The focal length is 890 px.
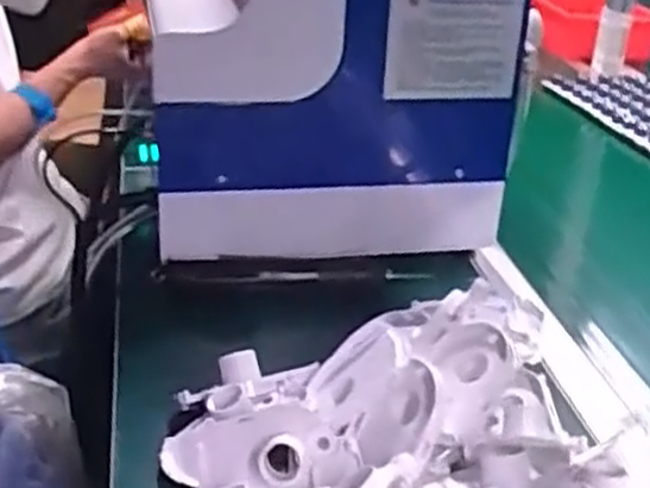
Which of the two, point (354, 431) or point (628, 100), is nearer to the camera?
point (354, 431)

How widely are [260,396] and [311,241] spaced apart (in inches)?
10.40

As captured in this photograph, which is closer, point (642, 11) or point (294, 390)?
point (294, 390)

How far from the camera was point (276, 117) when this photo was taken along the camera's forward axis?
767 mm

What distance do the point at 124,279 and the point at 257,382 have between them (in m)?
0.22

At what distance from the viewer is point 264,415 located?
57.2 cm

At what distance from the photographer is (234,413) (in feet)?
1.92

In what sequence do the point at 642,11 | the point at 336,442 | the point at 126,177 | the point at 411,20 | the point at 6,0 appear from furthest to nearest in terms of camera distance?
the point at 642,11 → the point at 6,0 → the point at 126,177 → the point at 411,20 → the point at 336,442

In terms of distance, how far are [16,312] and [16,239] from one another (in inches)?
3.61

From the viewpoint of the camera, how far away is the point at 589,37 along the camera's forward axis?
1.46m

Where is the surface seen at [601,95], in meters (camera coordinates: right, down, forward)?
(0.411, -0.220, 1.307)

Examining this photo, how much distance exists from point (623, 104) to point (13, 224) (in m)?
0.85

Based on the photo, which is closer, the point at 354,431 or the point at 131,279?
the point at 354,431

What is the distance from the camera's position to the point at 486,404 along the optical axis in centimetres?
58.1

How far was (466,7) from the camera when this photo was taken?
29.23 inches

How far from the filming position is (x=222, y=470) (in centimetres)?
57.1

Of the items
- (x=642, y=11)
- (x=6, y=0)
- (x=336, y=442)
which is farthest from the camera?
(x=642, y=11)

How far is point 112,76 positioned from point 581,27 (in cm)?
76.8

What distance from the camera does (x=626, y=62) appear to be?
57.00 inches

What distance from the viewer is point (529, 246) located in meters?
1.66

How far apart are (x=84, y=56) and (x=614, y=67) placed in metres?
0.84

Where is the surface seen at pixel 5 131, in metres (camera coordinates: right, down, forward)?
(-0.379, -0.134, 1.079)

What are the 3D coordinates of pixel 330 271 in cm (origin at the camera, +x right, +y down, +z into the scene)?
(0.6, 2.5, 80.9)
